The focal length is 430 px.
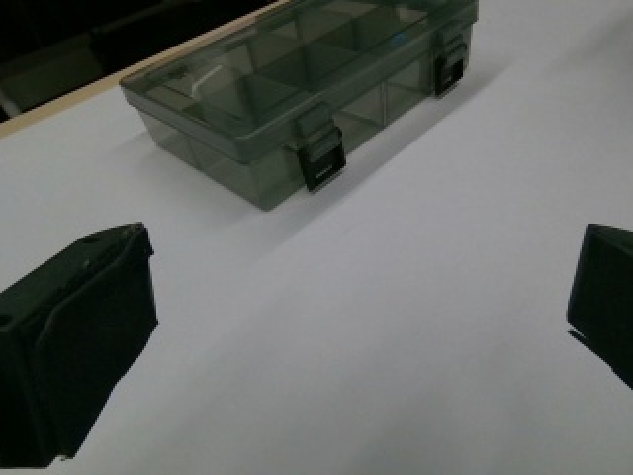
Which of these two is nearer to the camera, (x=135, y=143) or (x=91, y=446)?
(x=91, y=446)

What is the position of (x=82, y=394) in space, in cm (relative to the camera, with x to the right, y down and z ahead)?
(-3.8, 2.5, 7.0)

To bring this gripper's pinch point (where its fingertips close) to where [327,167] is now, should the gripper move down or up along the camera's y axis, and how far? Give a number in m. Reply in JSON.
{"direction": "up", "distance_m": 0.039}

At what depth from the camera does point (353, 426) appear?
0.14 metres

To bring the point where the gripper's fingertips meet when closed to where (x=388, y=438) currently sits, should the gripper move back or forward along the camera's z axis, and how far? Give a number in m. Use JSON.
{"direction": "forward", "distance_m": 0.023}

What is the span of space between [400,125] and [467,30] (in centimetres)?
8.2

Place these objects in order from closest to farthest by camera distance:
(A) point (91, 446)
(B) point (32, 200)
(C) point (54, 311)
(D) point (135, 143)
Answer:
(C) point (54, 311) → (A) point (91, 446) → (B) point (32, 200) → (D) point (135, 143)

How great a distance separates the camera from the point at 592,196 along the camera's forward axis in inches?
7.64

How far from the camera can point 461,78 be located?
282mm

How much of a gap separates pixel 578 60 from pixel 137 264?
1.055 ft

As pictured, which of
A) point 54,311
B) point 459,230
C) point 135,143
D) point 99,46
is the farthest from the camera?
point 99,46

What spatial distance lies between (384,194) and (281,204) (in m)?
0.05

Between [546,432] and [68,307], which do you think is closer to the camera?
[68,307]

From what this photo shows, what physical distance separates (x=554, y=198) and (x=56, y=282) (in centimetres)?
20.1

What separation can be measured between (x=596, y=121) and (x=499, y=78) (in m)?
0.08

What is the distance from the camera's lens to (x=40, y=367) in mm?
62

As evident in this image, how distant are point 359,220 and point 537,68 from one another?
18.9 centimetres

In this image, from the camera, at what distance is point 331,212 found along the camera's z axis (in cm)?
21.6

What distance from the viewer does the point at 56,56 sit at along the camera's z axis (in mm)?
1435

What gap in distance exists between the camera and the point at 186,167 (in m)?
0.27

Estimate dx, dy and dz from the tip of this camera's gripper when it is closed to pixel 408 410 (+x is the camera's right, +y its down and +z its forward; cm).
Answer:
(1.7, 5.5, 2.8)

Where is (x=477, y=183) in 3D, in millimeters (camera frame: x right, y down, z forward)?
(82, -27, 214)

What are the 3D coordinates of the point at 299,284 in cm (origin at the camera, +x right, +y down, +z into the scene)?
(-0.7, 2.0, 18.6)

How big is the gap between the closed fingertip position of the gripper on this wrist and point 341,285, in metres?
0.07

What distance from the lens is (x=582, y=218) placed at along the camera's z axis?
185 millimetres

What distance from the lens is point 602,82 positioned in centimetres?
26.4

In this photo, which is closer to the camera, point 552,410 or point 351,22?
point 552,410
